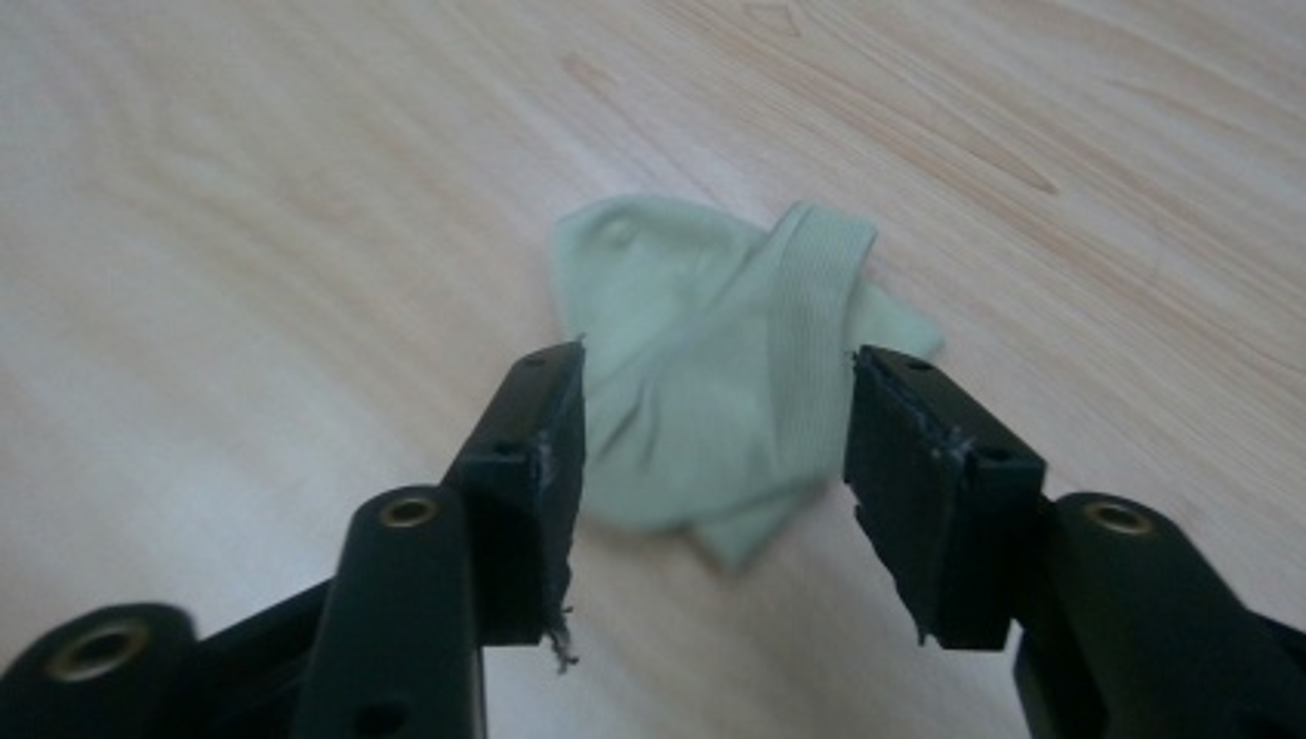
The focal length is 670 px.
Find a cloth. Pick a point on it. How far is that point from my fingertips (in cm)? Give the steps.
Where the fingertips would meet: pixel (704, 408), depth ≈ 11.2 cm
Cloth: pixel (722, 312), depth ≈ 16.7 cm
Ahead = object depth - fingertip depth = 16.7 - 11.2 = 5.5 cm
Right of the fingertips ≈ 0.9 cm
Down from the fingertips ≈ -2.1 cm
Distance = sqrt(ahead^2 + right^2 + down^2) = sqrt(5.5^2 + 0.9^2 + (-2.1)^2) = 6.0 cm
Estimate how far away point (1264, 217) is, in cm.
18.9
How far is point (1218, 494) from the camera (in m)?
0.162
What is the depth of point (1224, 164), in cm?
19.5
